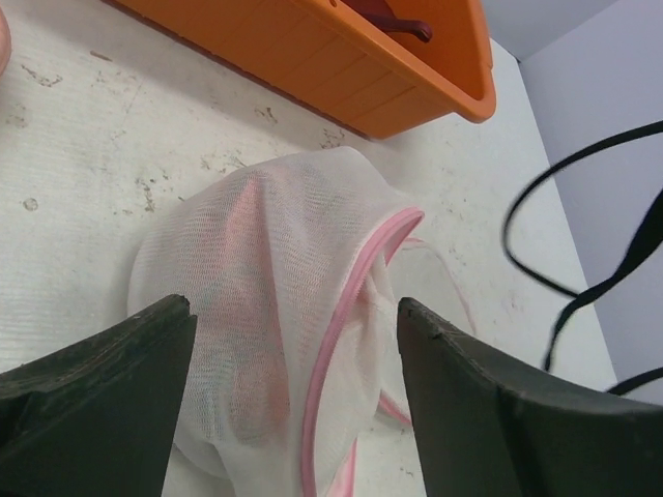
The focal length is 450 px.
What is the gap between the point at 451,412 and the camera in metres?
0.09

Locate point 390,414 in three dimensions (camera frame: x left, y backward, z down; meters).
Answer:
(-0.041, -0.316, 0.117)

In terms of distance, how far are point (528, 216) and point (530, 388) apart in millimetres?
613

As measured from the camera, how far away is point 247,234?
7.98 inches

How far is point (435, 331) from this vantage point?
108mm

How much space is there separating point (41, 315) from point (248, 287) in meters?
0.10

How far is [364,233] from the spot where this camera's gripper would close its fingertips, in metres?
0.05

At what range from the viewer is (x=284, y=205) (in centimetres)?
19.8

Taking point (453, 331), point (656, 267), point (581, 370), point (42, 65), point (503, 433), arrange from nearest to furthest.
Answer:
point (503, 433) → point (453, 331) → point (42, 65) → point (581, 370) → point (656, 267)

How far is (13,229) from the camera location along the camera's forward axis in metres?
0.20

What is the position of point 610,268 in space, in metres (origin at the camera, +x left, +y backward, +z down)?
(-0.437, -0.721, 0.032)

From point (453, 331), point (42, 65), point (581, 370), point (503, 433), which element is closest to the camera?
point (503, 433)

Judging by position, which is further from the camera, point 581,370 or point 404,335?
point 581,370

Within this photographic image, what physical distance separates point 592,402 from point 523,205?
620 millimetres

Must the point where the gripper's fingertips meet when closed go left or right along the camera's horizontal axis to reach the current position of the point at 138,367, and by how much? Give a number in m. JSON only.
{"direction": "left", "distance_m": 0.031}

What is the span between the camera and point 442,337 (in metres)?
0.10

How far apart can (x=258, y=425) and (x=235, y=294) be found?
5.6 centimetres

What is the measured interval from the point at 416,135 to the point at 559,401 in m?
0.46

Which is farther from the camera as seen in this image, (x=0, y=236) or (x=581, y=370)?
(x=581, y=370)

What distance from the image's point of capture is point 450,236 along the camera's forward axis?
47.4cm

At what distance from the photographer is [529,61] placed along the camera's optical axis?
2.916 ft

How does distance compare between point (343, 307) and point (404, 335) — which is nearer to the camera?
point (404, 335)

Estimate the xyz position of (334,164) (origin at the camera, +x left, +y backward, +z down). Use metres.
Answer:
(-0.001, -0.224, -0.042)

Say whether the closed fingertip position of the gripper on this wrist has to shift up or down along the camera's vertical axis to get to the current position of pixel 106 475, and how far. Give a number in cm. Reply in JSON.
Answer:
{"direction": "down", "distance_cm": 2.6}

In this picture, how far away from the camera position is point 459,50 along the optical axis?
16.13 inches

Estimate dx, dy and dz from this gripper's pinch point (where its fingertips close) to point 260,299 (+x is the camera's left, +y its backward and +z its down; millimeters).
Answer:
(18, -48, 4)

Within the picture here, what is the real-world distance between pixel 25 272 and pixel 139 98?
13.1 cm
